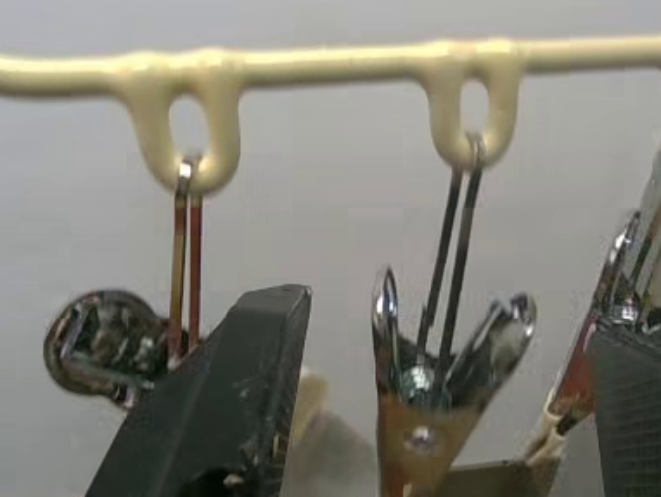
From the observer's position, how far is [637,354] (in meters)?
0.084

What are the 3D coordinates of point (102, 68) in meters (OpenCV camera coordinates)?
(-0.035, -0.027, 0.110)

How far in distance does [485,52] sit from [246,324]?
0.084m

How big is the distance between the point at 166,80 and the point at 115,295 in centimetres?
3.8

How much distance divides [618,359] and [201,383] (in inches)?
2.19

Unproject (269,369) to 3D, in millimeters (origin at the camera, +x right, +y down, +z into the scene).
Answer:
(-7, 13, 74)

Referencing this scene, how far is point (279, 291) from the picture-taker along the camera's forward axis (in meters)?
0.097

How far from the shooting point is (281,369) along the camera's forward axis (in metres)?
0.076

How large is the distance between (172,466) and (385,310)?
0.084 m

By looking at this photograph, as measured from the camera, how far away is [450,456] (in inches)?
5.47

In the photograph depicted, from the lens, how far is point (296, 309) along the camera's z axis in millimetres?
91

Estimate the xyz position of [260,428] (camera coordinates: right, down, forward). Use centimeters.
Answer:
(-0.7, 1.8, 6.6)

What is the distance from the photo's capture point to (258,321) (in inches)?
3.29

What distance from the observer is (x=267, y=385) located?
0.072 m

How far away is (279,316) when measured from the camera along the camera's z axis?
3.35 inches

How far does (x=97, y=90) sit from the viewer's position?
12.7 centimetres
